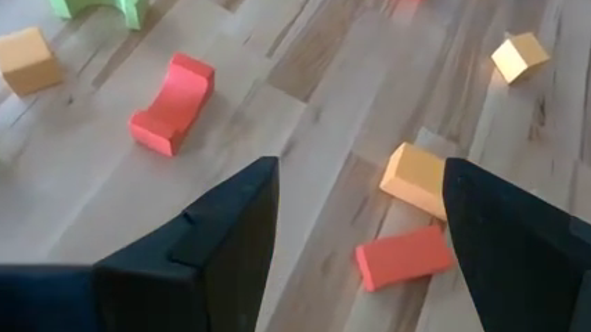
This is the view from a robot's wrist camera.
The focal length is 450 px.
What width must the gripper clear to close on the red arch at pixel (173, 103), in cm? A rough figure will do. 3 centimeters
Estimate the distance from the camera to the red arch at pixel (173, 103). Report lengths in cm. A rough figure will do. 31 centimeters
How long is the red arch at pixel (173, 103), in cm? A rough figure will do. 7 centimeters
From this vantage point, how far off is the red brick at pixel (406, 255), in cm? A rough figure will do. 29 centimeters
